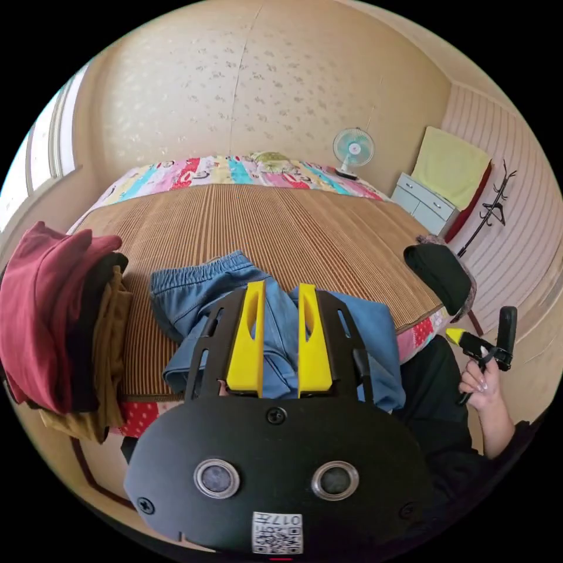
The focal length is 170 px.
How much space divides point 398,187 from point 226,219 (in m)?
2.406

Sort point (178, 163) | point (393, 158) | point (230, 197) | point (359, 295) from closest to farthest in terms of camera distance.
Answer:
point (359, 295) < point (230, 197) < point (178, 163) < point (393, 158)

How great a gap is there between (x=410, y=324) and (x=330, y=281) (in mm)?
257

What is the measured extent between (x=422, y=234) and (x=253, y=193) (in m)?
1.024

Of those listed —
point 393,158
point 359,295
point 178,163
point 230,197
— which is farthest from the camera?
point 393,158

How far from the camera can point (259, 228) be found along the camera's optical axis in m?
0.508

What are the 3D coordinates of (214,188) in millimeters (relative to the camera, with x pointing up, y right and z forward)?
(474, -335, 675)

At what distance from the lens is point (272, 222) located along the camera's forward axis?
548 millimetres

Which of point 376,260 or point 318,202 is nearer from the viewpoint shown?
point 376,260

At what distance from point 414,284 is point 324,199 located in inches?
23.72

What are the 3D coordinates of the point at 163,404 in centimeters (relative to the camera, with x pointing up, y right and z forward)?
(-19.2, -19.7, 18.4)

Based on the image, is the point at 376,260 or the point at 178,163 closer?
the point at 376,260

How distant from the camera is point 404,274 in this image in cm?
50.6

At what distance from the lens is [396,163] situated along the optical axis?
1.488 m

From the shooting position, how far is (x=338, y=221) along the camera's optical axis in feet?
2.128

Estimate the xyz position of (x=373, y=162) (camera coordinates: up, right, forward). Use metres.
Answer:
(1.492, 1.079, 1.479)

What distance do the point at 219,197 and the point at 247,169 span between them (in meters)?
0.609

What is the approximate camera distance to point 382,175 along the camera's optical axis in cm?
162.3

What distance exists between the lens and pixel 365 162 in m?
1.165

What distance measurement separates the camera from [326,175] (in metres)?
1.205

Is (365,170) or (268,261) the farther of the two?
(365,170)

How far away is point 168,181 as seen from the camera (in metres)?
0.722

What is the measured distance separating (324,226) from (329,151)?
1424mm
